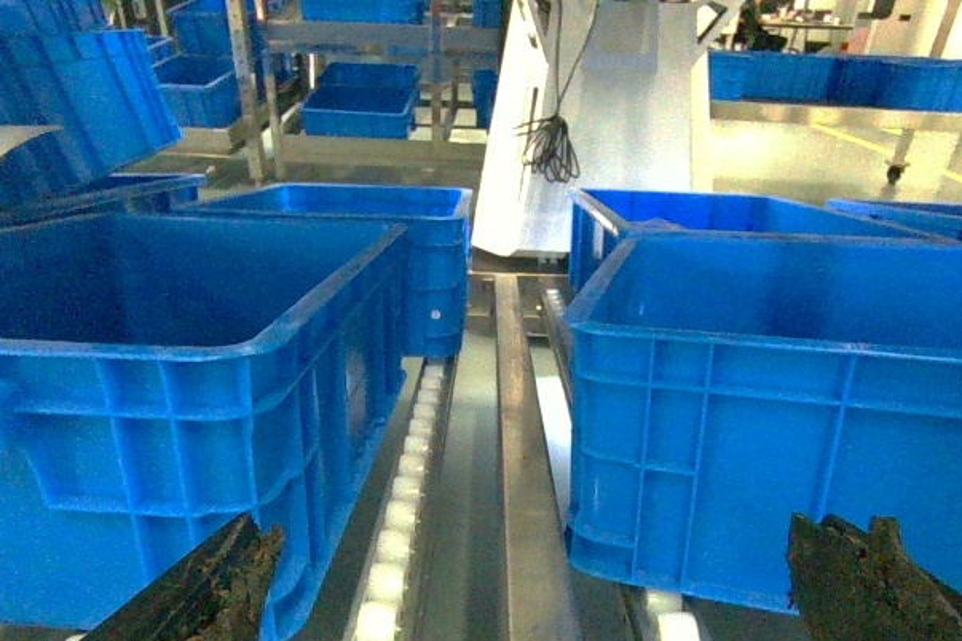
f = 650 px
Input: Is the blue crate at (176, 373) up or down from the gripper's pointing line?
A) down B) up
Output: A
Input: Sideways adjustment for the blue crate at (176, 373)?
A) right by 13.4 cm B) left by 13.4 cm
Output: B
